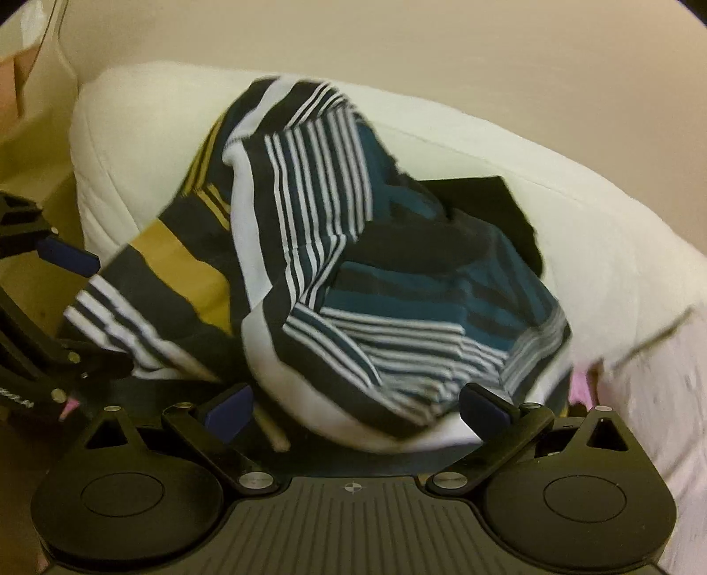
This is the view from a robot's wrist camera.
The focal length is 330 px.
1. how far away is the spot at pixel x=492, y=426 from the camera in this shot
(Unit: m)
0.094 m
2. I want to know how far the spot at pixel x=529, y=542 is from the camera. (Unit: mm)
35 mm
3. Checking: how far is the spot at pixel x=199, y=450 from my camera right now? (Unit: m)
0.062 m
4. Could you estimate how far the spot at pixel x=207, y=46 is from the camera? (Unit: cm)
25.0 cm
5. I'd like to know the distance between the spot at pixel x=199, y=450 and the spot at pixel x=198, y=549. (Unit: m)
0.029 m
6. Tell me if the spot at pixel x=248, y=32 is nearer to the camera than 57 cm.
yes
